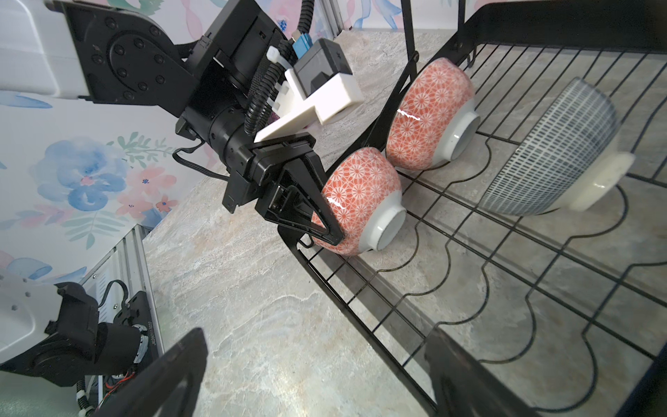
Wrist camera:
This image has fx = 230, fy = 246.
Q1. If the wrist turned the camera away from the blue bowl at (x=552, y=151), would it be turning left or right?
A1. left

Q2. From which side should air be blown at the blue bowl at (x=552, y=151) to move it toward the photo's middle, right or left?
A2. right

